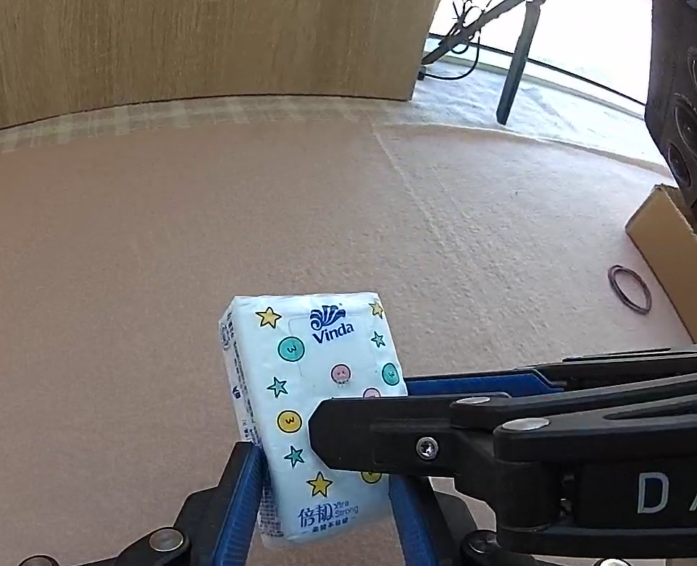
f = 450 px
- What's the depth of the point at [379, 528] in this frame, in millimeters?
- About 169 millimetres.
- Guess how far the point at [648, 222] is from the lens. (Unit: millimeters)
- About 364 millimetres.
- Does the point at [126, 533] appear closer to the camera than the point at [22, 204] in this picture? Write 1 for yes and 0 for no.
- 1
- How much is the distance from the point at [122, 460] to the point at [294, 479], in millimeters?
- About 101 millimetres.
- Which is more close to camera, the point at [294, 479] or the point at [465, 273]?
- The point at [294, 479].
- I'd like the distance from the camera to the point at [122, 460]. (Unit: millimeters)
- About 159 millimetres.
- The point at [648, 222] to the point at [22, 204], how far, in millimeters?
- About 521 millimetres.
